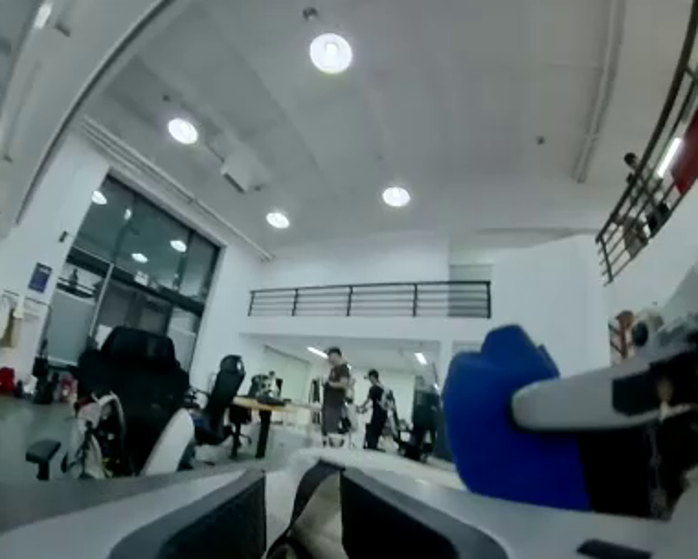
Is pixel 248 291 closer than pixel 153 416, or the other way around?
pixel 153 416

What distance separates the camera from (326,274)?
7090mm

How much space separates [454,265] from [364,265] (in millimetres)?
2115

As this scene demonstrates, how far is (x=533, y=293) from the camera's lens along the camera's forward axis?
2.425m

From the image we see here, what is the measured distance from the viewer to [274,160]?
591.4 centimetres

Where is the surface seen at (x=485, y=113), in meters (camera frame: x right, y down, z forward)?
(2.482, -3.029, 4.634)

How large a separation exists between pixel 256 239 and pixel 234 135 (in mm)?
2961

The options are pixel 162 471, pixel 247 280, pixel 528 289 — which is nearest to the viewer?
pixel 162 471

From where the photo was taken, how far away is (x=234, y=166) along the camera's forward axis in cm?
507.7

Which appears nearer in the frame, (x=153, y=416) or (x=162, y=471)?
(x=162, y=471)

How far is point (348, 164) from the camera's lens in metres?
6.001

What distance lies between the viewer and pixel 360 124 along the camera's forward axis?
5153mm

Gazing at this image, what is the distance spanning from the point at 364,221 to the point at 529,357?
740.0 centimetres

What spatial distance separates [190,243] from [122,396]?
6.208 meters

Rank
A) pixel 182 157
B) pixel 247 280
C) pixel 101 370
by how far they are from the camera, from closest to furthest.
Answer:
pixel 101 370, pixel 182 157, pixel 247 280

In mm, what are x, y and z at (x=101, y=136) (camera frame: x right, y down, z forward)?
(-4284, -2860, 3725)

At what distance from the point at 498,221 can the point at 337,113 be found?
3910 mm

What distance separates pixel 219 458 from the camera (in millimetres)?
2583

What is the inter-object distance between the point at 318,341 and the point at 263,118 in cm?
496.8

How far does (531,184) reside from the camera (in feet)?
19.024

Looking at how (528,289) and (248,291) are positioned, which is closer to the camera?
(528,289)

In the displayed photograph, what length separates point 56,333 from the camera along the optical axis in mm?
3082

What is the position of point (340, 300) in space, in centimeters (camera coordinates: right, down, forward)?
(-19.0, 49.1, 658.0)
